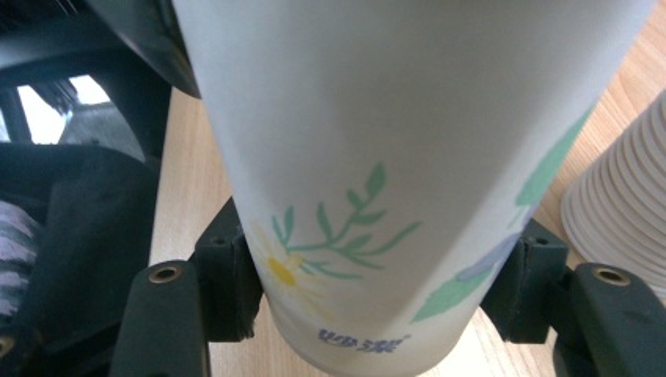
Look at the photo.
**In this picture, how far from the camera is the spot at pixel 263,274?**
7.3 cm or so.

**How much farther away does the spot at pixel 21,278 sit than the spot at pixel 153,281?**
Approximately 13.6 cm.

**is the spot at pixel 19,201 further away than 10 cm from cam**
yes

